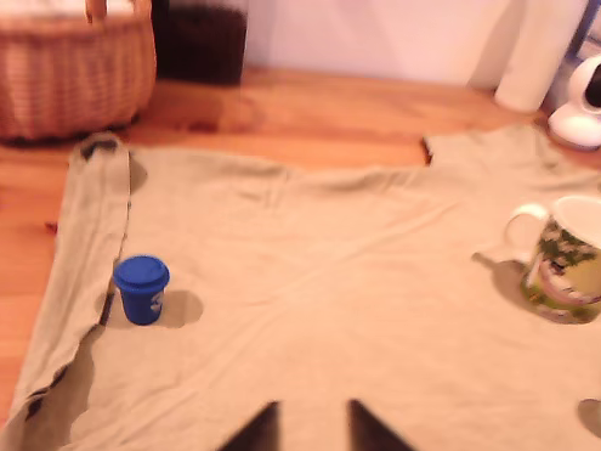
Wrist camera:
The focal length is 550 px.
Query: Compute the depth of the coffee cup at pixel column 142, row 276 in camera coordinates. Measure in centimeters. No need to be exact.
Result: 36 centimeters
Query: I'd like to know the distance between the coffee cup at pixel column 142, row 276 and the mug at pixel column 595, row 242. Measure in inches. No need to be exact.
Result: 13 inches
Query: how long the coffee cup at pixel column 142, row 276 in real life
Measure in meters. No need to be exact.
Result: 0.05 meters
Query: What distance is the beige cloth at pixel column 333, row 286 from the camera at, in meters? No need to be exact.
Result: 0.45 meters
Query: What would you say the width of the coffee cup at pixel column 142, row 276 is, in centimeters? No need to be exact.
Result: 3 centimeters
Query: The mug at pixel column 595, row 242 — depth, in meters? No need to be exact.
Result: 0.42 meters
